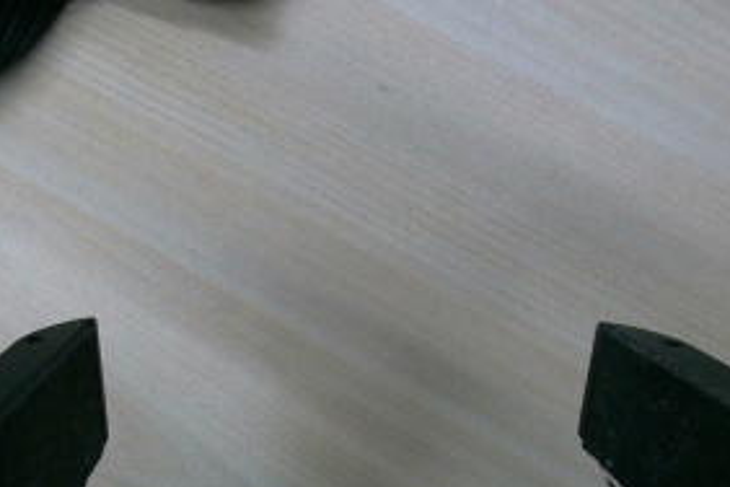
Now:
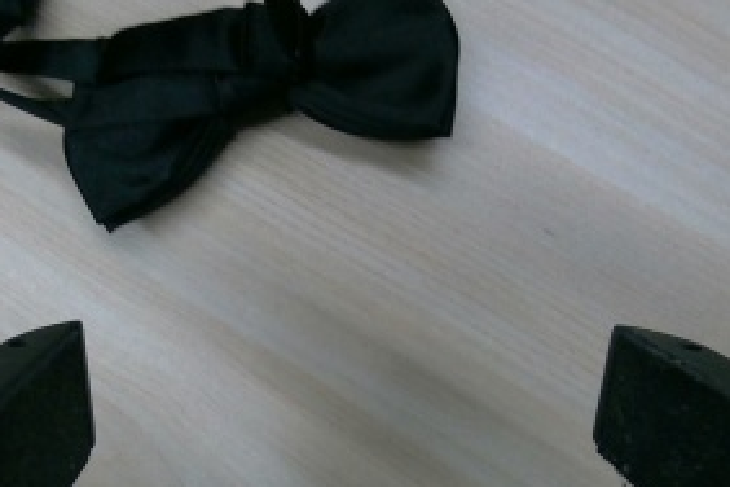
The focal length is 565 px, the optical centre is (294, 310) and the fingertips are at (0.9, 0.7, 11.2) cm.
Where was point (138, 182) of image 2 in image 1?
out of view
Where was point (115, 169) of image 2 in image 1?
out of view
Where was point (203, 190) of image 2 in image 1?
[35, 65]
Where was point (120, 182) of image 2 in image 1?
out of view
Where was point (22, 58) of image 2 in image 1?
out of view
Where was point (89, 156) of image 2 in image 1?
out of view
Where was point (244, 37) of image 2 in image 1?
out of view
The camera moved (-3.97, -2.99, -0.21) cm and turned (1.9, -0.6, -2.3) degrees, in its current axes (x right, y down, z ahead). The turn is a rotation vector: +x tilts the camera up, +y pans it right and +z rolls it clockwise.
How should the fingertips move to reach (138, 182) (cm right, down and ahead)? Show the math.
In image 1: out of view, so can't triangulate
Depth by eye ≈ 15.0 cm
Right of the camera = (x - centre x) * depth / focal length = (138 - 294) * 15.0 / 565 = -4.1 cm
Down from the camera = (y - centre y) * depth / focal length = (182 - 310) * 15.0 / 565 = -3.4 cm
From the fingertips = (right, down, depth) - fingertips = (-4.1, -3.4, 15.0) - (0.9, 0.7, 11.2) = (-5.0, -4.1, 3.8) cm
Between the fingers? no
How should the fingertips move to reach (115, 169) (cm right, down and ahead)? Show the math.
In image 1: out of view, so can't triangulate
Depth by eye ≈ 15.0 cm
Right of the camera = (x - centre x) * depth / focal length = (115 - 294) * 15.0 / 565 = -4.8 cm
Down from the camera = (y - centre y) * depth / focal length = (169 - 310) * 15.0 / 565 = -3.7 cm
From the fingertips = (right, down, depth) - fingertips = (-4.8, -3.7, 15.0) - (0.9, 0.7, 11.2) = (-5.7, -4.4, 3.8) cm
Between the fingers? no
